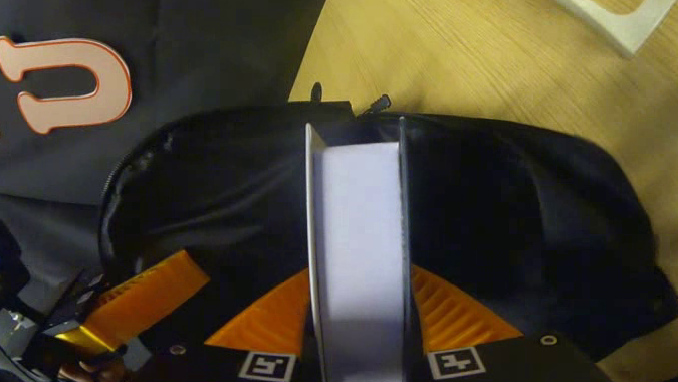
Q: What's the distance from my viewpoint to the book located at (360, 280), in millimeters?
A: 115 millimeters.
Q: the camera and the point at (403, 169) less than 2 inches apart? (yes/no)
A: No.
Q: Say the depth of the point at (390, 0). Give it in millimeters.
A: 352 millimeters.
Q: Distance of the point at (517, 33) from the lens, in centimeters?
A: 20.8 centimeters.
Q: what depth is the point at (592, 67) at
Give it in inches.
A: 6.2 inches.
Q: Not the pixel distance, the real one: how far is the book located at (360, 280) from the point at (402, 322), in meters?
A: 0.025 meters.
